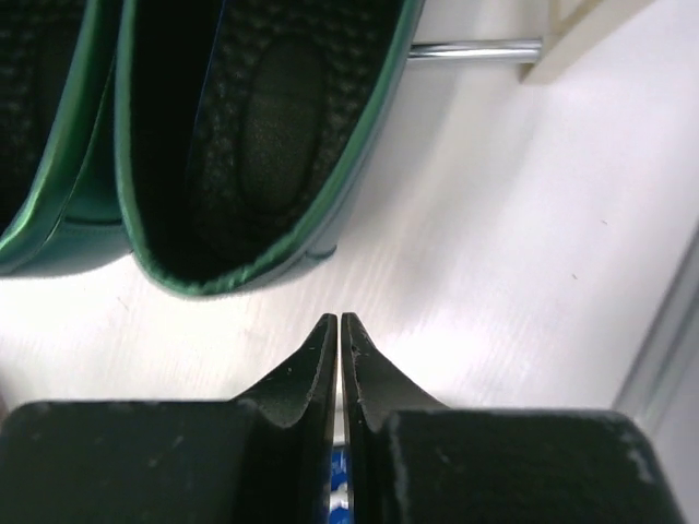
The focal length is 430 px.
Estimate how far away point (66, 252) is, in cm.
14.5
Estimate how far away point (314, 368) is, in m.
0.095
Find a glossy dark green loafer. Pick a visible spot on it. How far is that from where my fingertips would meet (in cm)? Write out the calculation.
Where the fingertips would meet: at (338, 323), depth ≈ 14.9 cm
Glossy dark green loafer: at (253, 103), depth ≈ 17.0 cm
Ahead = object depth − fingertip depth = 17.0 − 14.9 = 2.1 cm
Right of the fingertips ≈ -3.4 cm
Down from the fingertips ≈ -8.5 cm
Distance = √(ahead² + right² + down²) = √(2.1² + (-3.4)² + (-8.5)²) = 9.4 cm
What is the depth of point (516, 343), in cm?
22.5
